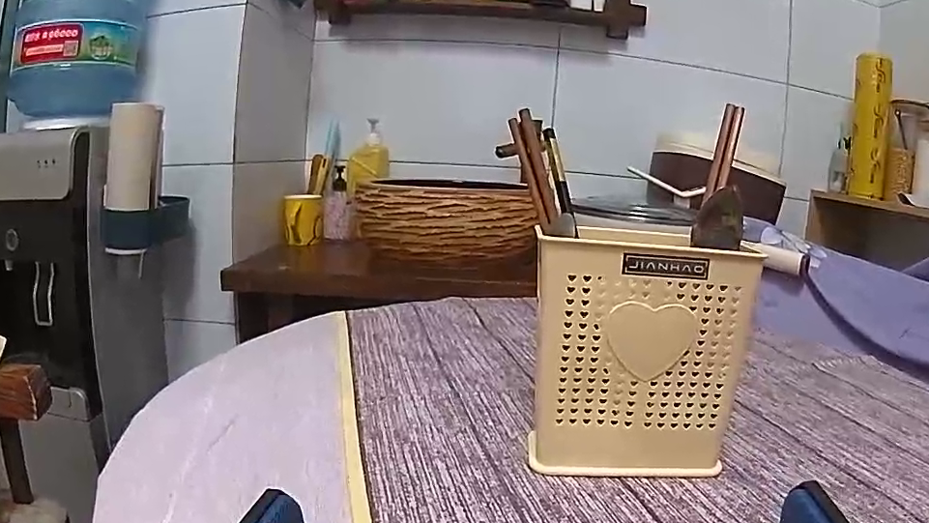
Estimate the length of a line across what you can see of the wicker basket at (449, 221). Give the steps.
Real size ≈ 13.4 cm
Opposite edges: (443, 260), (446, 181)
Apparent size = √((446 − 443)² + (260 − 181)²) = 79 px
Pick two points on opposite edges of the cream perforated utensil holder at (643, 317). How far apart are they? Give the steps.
Real size ≈ 13.2 cm
Opposite edges: (536, 348), (743, 359)
Apparent size = √((743 − 536)² + (359 − 348)²) = 207 px
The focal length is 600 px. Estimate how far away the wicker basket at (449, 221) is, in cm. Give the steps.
Depth = focal length × real size / apparent size = 600 × 13.4 / 79 = 101.8 cm
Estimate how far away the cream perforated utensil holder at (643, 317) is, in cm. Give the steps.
Depth = focal length × real size / apparent size = 600 × 13.2 / 207 = 38.3 cm
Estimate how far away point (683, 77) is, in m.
1.340
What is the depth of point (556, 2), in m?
1.179
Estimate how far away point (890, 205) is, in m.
1.078
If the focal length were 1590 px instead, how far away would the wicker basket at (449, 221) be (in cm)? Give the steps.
Depth = focal length × real size / apparent size = 1590 × 13.4 / 79 = 269.7 cm
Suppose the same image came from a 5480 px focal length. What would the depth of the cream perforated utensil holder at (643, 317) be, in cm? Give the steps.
Depth = focal length × real size / apparent size = 5480 × 13.2 / 207 = 349.4 cm
